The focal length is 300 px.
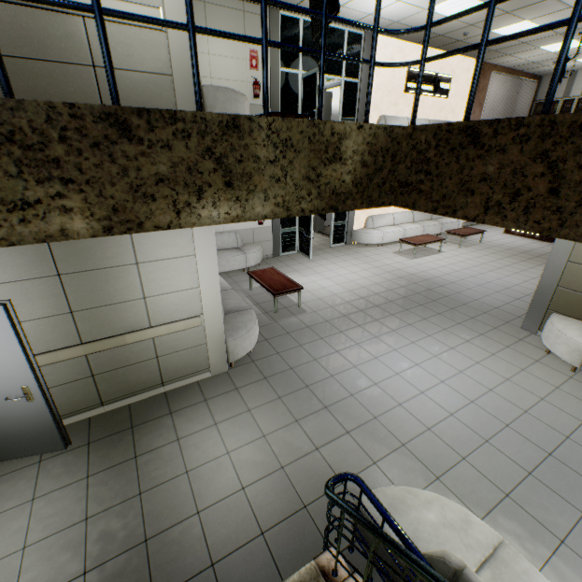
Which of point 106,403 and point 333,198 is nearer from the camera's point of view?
point 333,198

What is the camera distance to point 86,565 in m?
2.69

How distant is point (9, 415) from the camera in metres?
3.32

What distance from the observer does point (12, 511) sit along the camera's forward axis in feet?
10.1

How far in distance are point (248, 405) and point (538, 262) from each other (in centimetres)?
1143

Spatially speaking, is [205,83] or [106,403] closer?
[106,403]

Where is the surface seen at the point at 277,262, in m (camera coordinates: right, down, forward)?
(-0.45, -0.95, 10.10)

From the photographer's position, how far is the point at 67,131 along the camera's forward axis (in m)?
0.67

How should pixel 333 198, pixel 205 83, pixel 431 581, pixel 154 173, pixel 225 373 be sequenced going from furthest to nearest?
pixel 205 83 > pixel 225 373 > pixel 431 581 > pixel 333 198 > pixel 154 173

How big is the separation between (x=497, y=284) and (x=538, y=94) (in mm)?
12723

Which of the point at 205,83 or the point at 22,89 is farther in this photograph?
the point at 205,83

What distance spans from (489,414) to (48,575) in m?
5.34

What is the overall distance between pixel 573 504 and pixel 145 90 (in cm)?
639

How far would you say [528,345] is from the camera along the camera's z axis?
5.93m

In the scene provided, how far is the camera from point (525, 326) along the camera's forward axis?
640 cm

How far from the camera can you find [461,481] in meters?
3.44

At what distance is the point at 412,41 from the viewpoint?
10.1m

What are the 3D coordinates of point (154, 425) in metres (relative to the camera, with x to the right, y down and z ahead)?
(-1.87, 1.84, 4.07)

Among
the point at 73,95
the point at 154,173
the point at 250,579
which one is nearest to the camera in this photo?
the point at 154,173

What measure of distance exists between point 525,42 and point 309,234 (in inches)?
382

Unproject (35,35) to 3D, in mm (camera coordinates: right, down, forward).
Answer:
(-2278, -2285, 2652)

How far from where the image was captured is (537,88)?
1468cm

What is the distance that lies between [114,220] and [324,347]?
17.2ft
